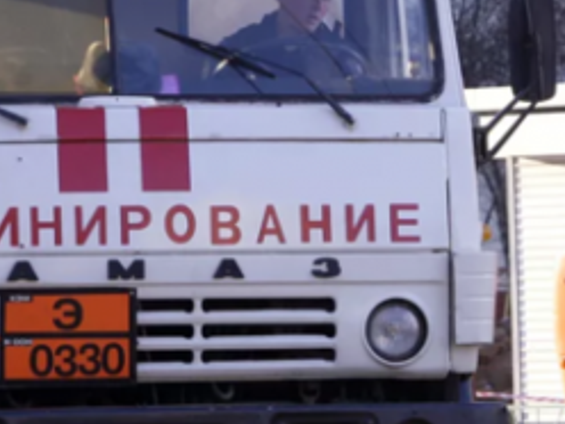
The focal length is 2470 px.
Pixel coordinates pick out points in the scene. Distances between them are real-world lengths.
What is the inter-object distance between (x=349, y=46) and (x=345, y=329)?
972 mm

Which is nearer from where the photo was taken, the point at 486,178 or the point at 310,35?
the point at 310,35

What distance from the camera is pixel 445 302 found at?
7535 mm

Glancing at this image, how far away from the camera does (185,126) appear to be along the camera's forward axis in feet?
24.8

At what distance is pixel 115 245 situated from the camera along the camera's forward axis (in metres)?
7.44

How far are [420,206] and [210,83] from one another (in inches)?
29.9

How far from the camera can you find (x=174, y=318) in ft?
24.4

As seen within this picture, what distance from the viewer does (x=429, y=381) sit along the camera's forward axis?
759cm

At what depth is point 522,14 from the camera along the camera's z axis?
8211mm

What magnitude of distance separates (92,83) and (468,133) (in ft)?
3.85

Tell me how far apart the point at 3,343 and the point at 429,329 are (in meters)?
1.27

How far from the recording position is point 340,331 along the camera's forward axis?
746cm

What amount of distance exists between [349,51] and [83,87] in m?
0.85

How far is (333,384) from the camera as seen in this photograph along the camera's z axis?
758 cm

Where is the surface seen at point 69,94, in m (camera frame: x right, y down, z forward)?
(-0.65, -0.36, 7.66)

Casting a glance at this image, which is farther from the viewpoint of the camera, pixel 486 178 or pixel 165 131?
pixel 486 178

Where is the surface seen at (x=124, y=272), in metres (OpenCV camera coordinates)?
(-0.47, 0.18, 7.42)

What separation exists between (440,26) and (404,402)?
1.26 metres

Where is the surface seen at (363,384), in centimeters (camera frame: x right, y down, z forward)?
(25, 53, 761)

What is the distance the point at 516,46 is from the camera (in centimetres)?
822
